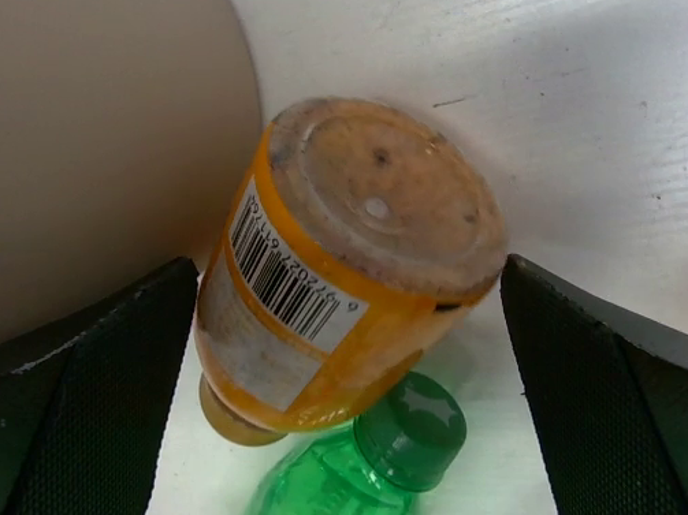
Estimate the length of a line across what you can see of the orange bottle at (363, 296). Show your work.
Physical size ≈ 5.5 cm
Opposite edges: (223, 235), (444, 332)
Apparent size = √((444 - 223)² + (332 - 235)²) = 241 px
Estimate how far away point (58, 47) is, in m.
0.104
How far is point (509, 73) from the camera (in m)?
0.151
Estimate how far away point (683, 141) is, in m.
0.141
